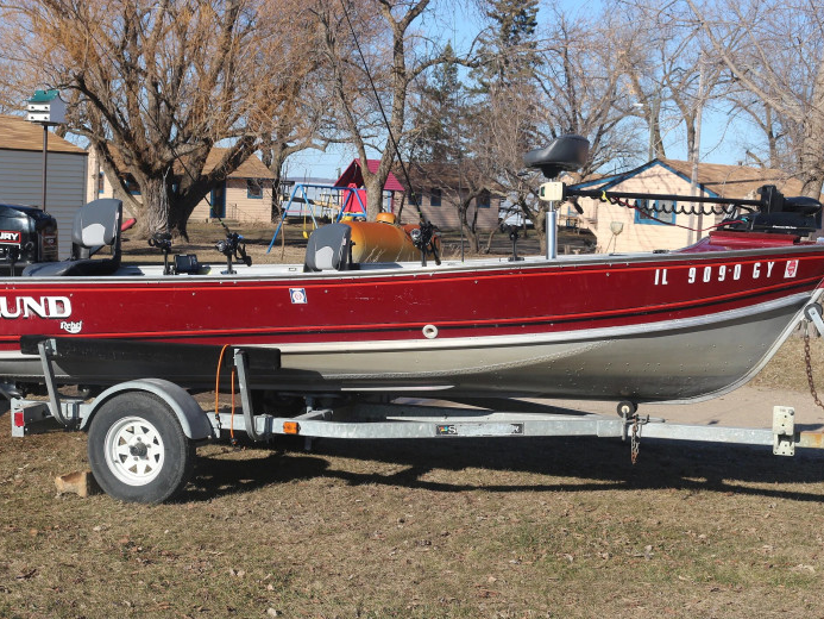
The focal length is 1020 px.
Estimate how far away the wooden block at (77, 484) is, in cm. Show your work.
Endpoints: (56, 490), (95, 481)
True size ~ 25.7 cm
Apparent size = sqrt((95 - 56)**2 + (490 - 481)**2) = 40 px
Distance from the camera = focal length * true size / apparent size = 1020 * 25.7 / 40 = 655.4 cm
